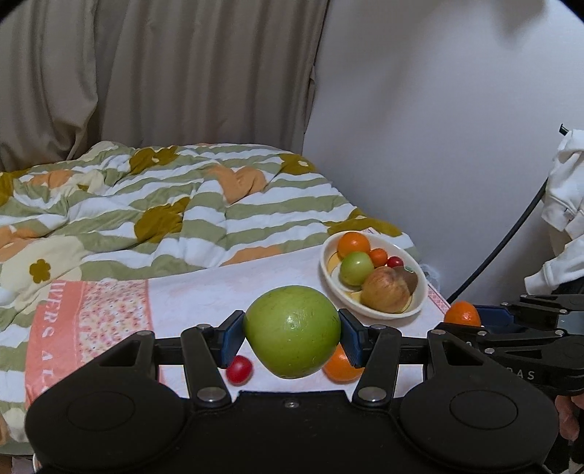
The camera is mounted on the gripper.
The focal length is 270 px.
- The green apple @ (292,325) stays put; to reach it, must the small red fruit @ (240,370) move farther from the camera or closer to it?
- Closer
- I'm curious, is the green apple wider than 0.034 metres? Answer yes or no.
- Yes
